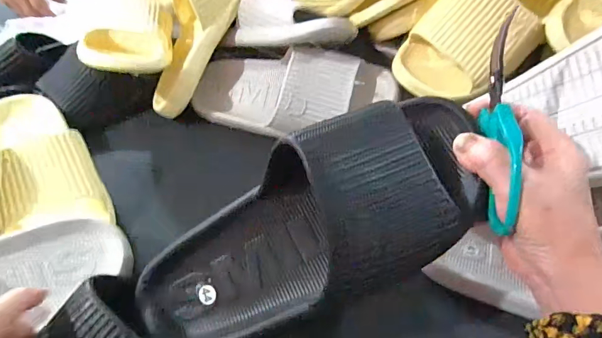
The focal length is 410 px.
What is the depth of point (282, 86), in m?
0.447
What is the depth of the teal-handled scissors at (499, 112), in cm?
27.4
